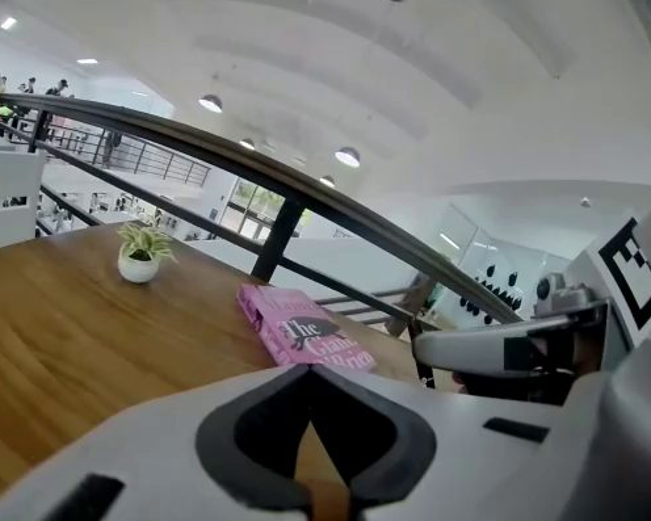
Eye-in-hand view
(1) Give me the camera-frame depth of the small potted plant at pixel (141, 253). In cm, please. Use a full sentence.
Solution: Looking through the camera, the small potted plant at pixel (141, 253) is about 21.3 cm away.
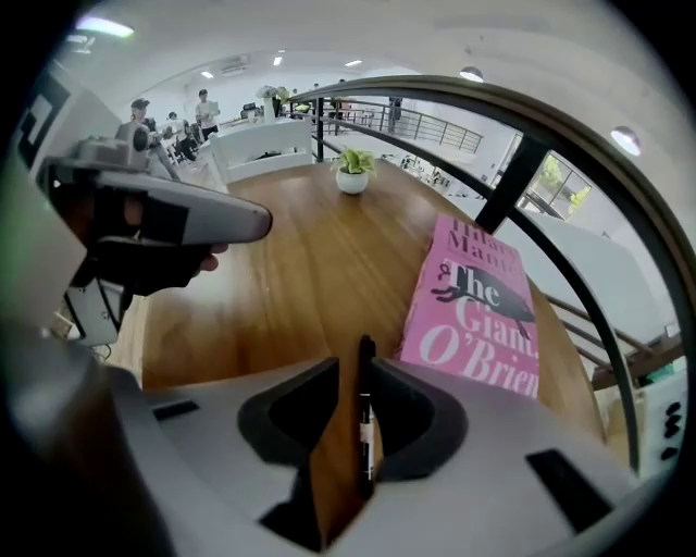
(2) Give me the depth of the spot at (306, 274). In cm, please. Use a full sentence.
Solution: Looking through the camera, the spot at (306, 274) is about 18.9 cm away.
